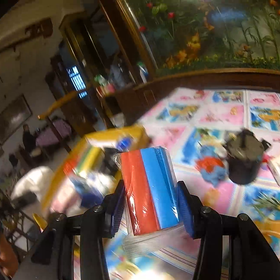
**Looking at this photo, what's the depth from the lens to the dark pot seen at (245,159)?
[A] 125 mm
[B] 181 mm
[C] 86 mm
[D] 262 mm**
A

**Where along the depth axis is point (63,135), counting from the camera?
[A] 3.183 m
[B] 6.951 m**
A

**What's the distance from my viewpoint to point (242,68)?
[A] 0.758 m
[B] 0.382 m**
A

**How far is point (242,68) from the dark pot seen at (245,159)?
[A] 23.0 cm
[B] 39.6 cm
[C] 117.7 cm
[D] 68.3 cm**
C

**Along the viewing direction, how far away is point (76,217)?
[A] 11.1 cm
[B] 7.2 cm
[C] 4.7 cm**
B

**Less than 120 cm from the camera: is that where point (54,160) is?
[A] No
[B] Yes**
A

